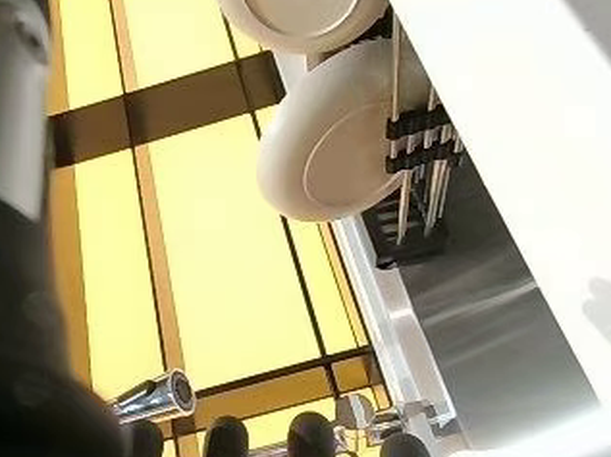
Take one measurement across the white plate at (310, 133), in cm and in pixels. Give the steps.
Real size: about 10.8 cm
Endpoints: (262, 138), (383, 127)
Size in pixels = sqrt((383 - 262)^2 + (138 - 127)^2) = 121 px
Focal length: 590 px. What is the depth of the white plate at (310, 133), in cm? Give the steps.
Depth = focal length * real size / size in pixels = 590 * 10.8 / 121 = 52.7 cm
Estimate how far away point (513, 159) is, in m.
0.237
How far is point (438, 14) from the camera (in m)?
0.274
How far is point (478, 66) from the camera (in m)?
0.247
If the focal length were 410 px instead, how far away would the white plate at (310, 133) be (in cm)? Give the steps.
Depth = focal length * real size / size in pixels = 410 * 10.8 / 121 = 36.6 cm
